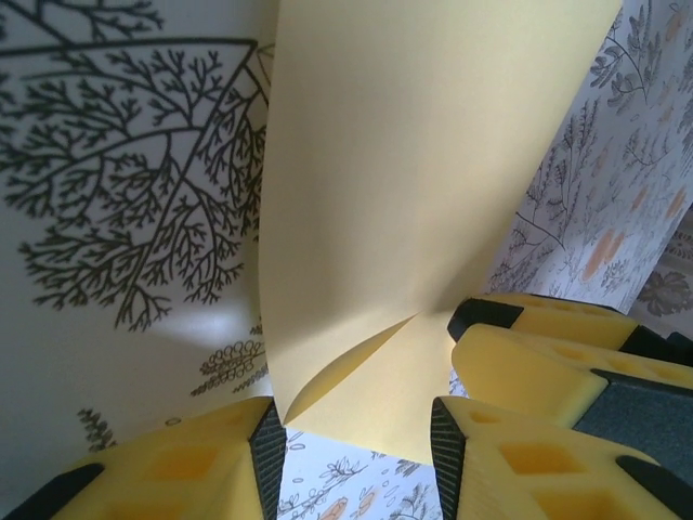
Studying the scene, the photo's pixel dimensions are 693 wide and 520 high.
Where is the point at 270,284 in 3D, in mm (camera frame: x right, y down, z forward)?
(-16, 5, 84)

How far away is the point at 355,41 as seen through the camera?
71mm

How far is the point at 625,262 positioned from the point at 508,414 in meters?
0.36

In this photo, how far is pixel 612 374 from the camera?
104 millimetres

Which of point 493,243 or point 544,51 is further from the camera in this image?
point 493,243

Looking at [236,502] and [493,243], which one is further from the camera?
[493,243]

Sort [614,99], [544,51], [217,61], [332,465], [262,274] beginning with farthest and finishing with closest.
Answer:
1. [614,99]
2. [332,465]
3. [544,51]
4. [262,274]
5. [217,61]

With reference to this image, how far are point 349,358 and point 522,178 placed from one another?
0.08m

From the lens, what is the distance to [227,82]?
61 mm

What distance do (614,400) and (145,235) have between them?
10.7 centimetres

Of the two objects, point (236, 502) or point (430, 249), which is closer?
point (236, 502)

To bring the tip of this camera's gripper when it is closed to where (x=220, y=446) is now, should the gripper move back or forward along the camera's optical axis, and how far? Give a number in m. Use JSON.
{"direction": "back", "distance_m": 0.025}

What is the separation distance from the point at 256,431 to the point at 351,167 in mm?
52

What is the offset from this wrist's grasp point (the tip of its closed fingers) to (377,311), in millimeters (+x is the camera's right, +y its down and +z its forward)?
(5, -21, 20)

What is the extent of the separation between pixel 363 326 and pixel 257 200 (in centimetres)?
5.2

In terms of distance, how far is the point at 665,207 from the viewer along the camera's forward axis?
1.285 ft

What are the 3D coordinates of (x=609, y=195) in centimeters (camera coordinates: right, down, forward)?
(14.4, -3.6, 23.3)

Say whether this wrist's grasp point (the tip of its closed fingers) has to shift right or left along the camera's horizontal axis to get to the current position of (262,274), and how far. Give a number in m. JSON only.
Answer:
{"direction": "left", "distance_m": 0.019}

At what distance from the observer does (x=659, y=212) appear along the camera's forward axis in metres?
0.38

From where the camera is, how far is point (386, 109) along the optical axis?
0.08 m

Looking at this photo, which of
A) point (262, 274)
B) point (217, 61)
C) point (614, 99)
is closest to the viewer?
point (217, 61)

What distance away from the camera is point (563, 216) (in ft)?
0.64

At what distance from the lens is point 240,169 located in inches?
2.71

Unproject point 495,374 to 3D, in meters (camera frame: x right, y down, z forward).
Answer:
(0.041, 0.032, 0.119)

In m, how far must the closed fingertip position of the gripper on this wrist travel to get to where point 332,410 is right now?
0.03

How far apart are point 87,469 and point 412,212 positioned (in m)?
0.08

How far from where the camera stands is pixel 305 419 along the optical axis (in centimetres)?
11.4
